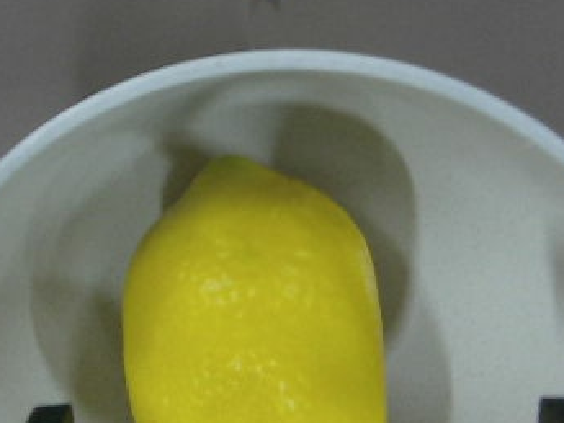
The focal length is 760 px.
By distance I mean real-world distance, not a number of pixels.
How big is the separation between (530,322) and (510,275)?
12mm

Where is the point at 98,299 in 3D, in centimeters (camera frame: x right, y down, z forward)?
(-5.0, 2.4, 20.9)

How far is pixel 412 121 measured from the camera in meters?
0.186

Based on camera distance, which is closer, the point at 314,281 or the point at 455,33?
the point at 314,281

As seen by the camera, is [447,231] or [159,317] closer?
[159,317]

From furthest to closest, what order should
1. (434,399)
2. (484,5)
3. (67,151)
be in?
(434,399) → (484,5) → (67,151)

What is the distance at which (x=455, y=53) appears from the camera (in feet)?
0.632

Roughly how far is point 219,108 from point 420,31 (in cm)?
5.5

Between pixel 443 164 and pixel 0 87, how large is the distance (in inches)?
4.60

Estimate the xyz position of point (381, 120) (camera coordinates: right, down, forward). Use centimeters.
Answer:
(2.5, -2.3, 19.1)

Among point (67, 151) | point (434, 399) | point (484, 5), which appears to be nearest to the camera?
point (67, 151)

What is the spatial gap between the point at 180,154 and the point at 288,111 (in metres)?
0.031

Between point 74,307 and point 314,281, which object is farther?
point 74,307

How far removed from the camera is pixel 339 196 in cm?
20.5

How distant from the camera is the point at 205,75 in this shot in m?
0.121

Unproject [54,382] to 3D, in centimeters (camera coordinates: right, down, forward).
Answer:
(-5.7, 4.3, 19.1)

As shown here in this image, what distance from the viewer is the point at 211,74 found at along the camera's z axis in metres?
0.121

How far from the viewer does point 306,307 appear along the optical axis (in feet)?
0.509

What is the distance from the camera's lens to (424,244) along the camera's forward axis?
0.209m

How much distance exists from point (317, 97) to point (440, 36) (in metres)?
0.034

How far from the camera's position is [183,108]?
0.197 m

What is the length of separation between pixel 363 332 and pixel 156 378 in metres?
0.044

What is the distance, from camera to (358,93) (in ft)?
0.609
